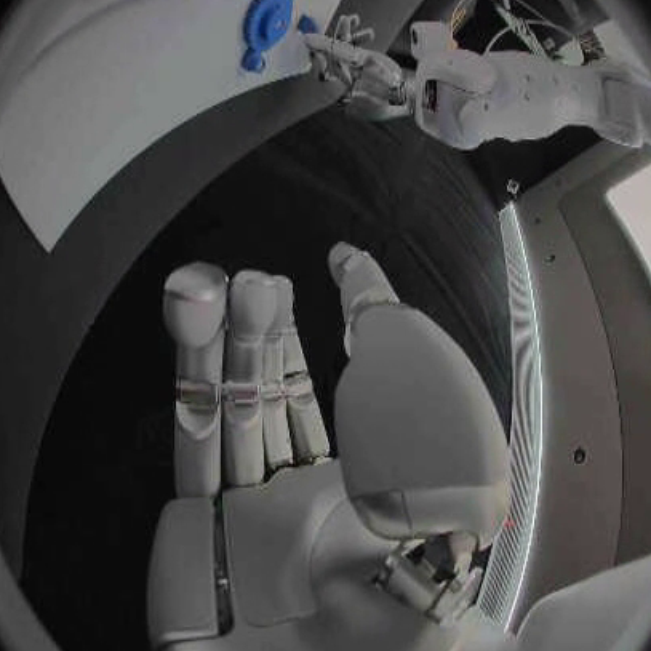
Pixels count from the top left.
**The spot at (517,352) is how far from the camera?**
Roughly 1.213 m.

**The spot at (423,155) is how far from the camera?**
Roughly 1.354 m.

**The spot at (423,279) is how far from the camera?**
Roughly 0.867 m.

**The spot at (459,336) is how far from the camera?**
Roughly 0.878 m.

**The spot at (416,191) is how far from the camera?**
Roughly 1.102 m.

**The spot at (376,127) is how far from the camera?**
Roughly 1.151 m.

